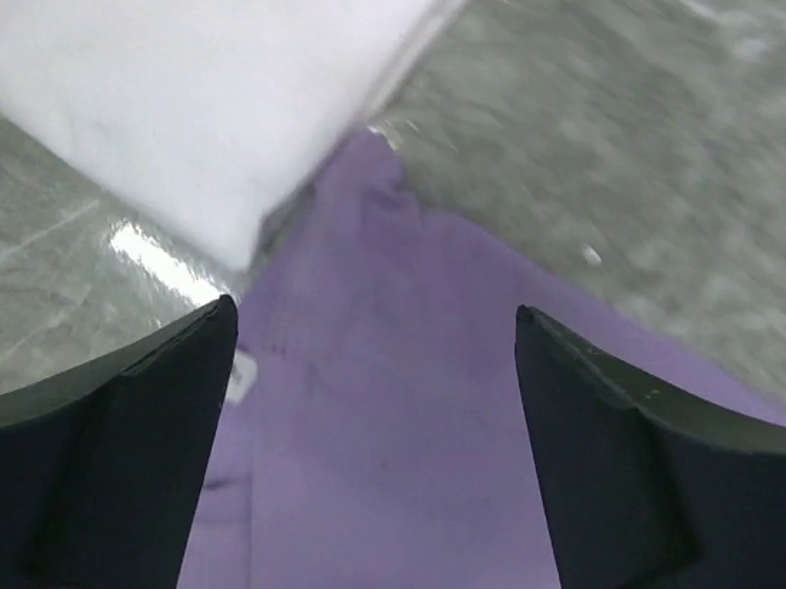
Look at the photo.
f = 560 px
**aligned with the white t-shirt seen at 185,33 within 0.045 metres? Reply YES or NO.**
NO

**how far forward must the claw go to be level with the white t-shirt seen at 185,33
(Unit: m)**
Approx. 0.113 metres

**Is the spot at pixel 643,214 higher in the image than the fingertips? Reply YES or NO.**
YES

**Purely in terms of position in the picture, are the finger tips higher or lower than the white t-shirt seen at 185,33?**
Lower

